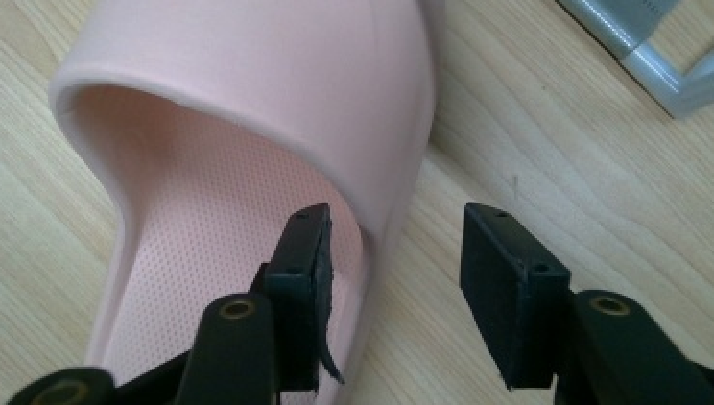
Of pixel <263, 22> and the rack @ <670, 68>, the shallower in depth is pixel <263, 22>.
Judging by eye, pixel <348, 231> is 13.6 cm from the camera.
Pixel <296, 108> sits 9.0 cm from the camera.
In this image, the depth of pixel <263, 340> is roughly 6.2 cm.
In this photo, of pixel <202, 292> and pixel <455, 327>, the one closer to the camera is pixel <202, 292>.
In the real scene, pixel <348, 231> and the rack @ <670, 68> are separated by 14.7 cm, point to point.
The camera's distance to pixel <427, 367> comes out to 16.4 cm.
A straight line from pixel <296, 108> to pixel <455, 327> would be 11.5 cm long.
